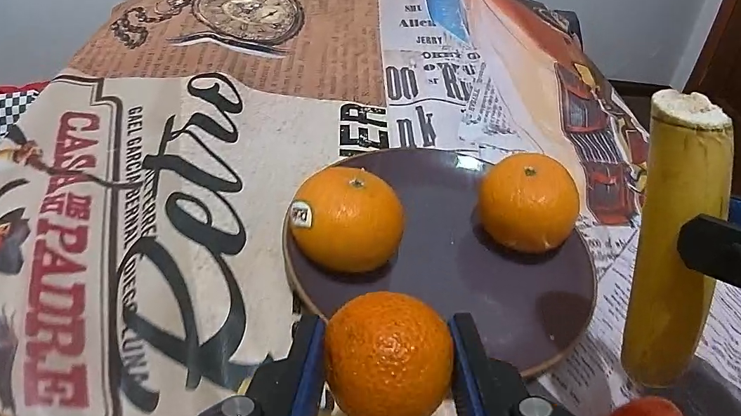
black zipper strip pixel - No black zipper strip in view
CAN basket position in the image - CAN basket not found
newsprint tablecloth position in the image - <59, 213>
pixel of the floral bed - Not in view
